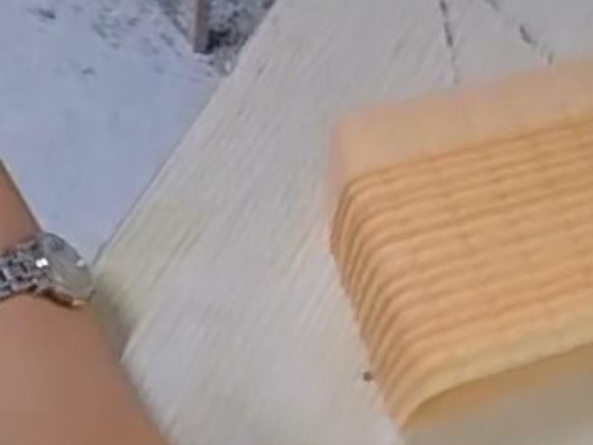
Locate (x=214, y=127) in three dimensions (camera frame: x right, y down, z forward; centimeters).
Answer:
(-3.0, -3.4, 38.1)

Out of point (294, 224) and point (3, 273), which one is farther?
point (294, 224)

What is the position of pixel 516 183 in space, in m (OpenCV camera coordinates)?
(0.064, -0.011, 0.306)

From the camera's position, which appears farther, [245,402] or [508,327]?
[245,402]

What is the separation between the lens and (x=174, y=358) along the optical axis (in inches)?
13.71

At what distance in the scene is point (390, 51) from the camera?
1.290ft

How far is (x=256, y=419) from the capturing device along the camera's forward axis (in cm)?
34.2

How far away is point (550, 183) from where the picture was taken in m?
0.306

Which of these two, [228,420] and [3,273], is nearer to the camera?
[3,273]

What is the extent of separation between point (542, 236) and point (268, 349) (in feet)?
0.333

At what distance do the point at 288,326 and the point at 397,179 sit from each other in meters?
0.075

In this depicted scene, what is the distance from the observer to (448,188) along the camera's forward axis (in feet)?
0.996

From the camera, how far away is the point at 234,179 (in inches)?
14.71

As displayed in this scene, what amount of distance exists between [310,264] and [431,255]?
7.2cm

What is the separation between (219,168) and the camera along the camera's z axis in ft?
1.231

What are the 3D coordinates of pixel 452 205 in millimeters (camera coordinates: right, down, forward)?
(45, -5, 302)

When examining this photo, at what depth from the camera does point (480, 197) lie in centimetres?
30.3

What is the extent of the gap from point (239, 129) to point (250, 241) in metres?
0.043

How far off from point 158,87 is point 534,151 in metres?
0.929

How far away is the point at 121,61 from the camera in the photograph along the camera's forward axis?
1.224 m
